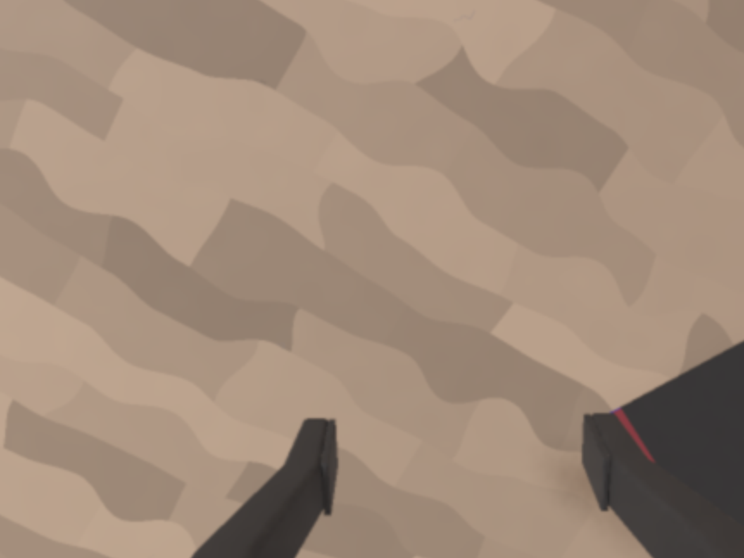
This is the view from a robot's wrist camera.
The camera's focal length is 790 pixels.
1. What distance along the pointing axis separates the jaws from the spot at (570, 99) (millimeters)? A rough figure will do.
About 49 mm.
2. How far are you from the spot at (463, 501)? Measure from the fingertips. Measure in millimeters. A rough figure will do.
About 70 mm.
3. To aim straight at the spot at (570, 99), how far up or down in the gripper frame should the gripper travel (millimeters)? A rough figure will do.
68 mm up.
